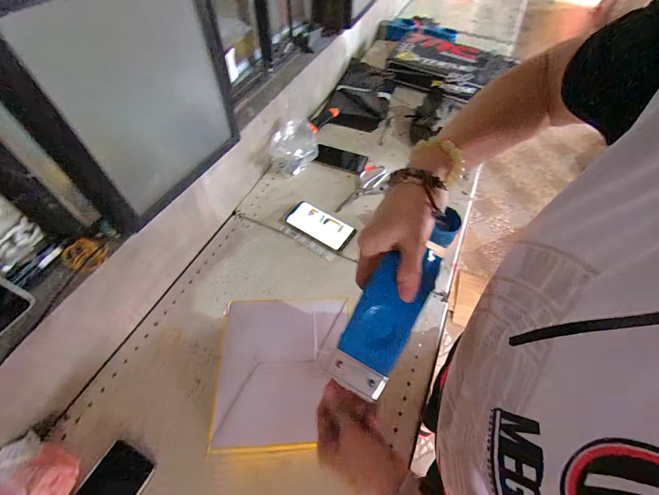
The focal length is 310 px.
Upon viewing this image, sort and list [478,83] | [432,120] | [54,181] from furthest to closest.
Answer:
[478,83] → [432,120] → [54,181]

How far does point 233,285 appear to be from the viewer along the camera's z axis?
640 millimetres

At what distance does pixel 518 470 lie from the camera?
17.0cm

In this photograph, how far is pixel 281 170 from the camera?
833 mm

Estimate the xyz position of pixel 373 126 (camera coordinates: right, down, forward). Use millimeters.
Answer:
(140, -384, 973)

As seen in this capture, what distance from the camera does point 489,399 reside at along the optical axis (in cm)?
21.4

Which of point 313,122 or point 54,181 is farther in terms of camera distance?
point 313,122

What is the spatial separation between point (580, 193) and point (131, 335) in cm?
68.0

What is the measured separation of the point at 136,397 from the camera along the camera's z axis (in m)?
0.511

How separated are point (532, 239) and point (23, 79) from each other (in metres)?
0.480

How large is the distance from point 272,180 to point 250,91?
0.219m

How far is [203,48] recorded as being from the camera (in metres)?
0.466

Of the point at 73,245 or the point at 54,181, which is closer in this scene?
the point at 54,181

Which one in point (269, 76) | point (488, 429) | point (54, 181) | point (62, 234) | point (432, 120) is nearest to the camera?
point (488, 429)

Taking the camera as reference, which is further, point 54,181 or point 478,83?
point 478,83

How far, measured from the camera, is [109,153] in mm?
422

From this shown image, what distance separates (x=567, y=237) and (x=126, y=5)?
526 mm

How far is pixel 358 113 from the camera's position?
39.21 inches

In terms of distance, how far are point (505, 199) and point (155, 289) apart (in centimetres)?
194.9

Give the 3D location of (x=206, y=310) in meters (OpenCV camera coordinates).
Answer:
(-0.242, 0.125, 0.607)

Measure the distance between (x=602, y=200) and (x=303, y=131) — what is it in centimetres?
73.3

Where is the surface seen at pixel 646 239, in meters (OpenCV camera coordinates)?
(0.161, -0.004, 0.157)

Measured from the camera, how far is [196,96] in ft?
1.666
